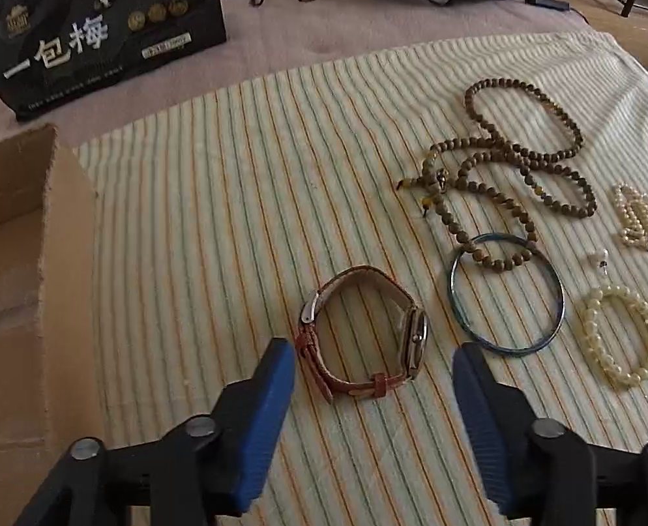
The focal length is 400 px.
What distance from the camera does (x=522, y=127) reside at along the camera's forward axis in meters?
0.255

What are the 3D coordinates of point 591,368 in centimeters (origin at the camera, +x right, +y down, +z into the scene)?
(14.0, 5.8, 17.4)

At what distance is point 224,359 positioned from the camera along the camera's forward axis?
0.184 m

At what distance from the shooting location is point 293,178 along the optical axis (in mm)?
235

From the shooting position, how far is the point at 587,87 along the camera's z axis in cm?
28.6

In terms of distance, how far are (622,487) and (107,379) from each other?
212 mm

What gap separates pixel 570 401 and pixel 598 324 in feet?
0.168

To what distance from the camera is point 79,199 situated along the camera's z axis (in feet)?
0.661

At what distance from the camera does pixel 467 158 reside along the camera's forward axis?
0.764 feet

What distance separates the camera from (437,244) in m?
0.210

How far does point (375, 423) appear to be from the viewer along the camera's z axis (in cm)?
16.8

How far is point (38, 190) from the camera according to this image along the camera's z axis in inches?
8.67

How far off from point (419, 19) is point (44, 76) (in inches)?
14.55

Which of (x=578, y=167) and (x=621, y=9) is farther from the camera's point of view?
(x=621, y=9)

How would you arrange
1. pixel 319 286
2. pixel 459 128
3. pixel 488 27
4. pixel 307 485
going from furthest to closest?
pixel 488 27
pixel 459 128
pixel 319 286
pixel 307 485

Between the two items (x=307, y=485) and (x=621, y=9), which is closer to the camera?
(x=307, y=485)

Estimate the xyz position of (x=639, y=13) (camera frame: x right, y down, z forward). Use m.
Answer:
(1.432, -1.171, 1.159)

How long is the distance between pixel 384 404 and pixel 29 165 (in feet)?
0.829

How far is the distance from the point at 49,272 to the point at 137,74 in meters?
0.248

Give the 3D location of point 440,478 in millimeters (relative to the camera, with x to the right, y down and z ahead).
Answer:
(49, 96, 154)

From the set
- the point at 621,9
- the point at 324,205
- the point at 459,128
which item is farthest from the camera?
the point at 621,9

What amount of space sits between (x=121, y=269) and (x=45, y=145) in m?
0.093

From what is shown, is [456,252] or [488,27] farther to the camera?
[488,27]
